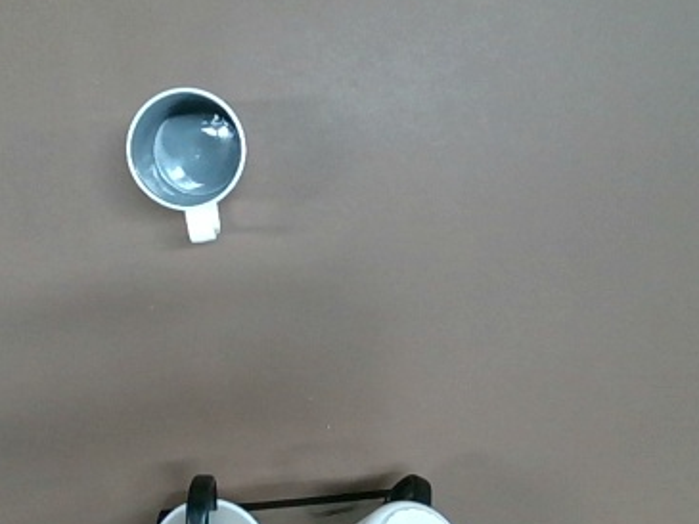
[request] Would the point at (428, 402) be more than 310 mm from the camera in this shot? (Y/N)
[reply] Y
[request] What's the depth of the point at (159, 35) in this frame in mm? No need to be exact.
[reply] 585 mm or so.
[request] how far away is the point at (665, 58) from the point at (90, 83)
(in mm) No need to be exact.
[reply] 459 mm or so.
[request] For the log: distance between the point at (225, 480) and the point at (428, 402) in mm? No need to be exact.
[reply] Approximately 192 mm.
